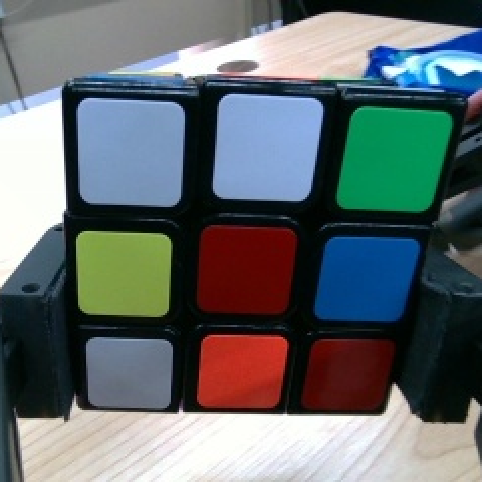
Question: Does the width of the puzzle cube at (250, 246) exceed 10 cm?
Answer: No

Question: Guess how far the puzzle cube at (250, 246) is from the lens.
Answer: 76 mm

